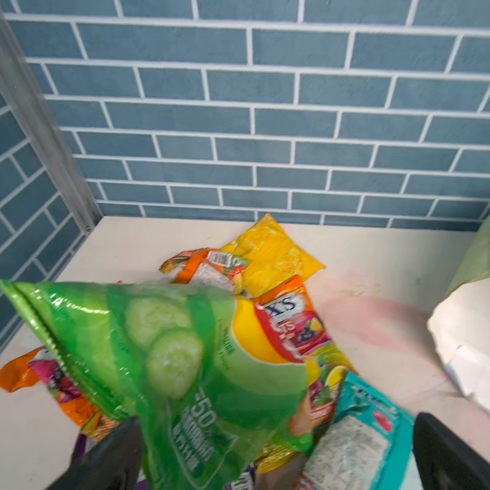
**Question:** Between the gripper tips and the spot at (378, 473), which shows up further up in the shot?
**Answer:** The gripper tips

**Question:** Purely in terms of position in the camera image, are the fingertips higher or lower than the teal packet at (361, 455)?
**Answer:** Higher

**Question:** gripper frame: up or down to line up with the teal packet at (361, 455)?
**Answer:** Down

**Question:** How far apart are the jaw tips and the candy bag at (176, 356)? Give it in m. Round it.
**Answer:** 0.08 m

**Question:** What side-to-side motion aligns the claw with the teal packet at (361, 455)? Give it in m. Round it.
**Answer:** 0.07 m to the right

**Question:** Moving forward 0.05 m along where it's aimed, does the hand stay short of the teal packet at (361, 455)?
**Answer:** Yes

